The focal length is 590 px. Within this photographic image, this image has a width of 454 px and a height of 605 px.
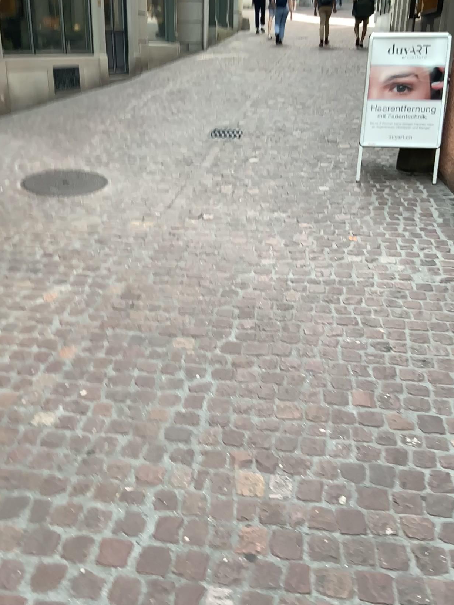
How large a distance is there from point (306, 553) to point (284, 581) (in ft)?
0.39

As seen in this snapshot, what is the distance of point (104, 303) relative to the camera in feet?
10.5

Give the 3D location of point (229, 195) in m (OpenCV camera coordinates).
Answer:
(0.02, -0.88, 4.84)

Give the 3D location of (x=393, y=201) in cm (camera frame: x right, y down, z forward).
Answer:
(129, -79, 461)

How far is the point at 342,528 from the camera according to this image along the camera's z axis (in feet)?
6.12

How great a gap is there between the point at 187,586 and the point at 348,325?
1604mm

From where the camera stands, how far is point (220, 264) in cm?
364

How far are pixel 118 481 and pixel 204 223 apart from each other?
100 inches

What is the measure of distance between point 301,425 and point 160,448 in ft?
1.80

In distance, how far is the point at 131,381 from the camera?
2.58 m

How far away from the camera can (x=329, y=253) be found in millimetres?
3736

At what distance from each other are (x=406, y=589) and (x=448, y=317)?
163 cm

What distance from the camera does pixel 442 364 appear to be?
265 cm

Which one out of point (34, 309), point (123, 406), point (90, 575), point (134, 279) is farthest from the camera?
point (134, 279)

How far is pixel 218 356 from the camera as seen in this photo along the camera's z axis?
9.00ft

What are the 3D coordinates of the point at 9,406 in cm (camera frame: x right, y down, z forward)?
(-89, 43, 242)

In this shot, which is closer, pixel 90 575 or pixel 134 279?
pixel 90 575

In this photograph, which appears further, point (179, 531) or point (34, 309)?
point (34, 309)

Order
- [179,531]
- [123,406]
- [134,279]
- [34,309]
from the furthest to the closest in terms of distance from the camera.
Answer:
[134,279] > [34,309] > [123,406] > [179,531]

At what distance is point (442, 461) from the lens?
212 cm

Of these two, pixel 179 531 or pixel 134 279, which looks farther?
pixel 134 279

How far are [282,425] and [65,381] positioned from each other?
959mm

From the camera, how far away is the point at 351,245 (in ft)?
12.6
